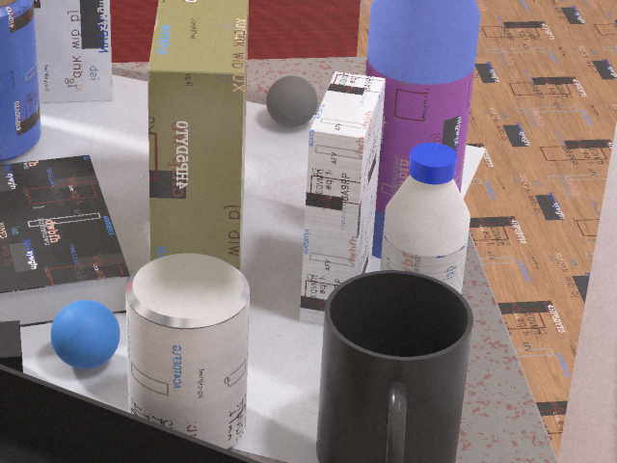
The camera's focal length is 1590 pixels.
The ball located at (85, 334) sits 1024 millimetres from the camera.
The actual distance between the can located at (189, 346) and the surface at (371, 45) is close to 282 millimetres.
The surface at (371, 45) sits 1098 millimetres from the camera.
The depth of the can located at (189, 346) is 929 millimetres.
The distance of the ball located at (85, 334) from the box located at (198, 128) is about 151 millimetres.
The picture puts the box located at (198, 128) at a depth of 1011 millimetres.
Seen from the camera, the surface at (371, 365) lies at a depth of 908 millimetres.
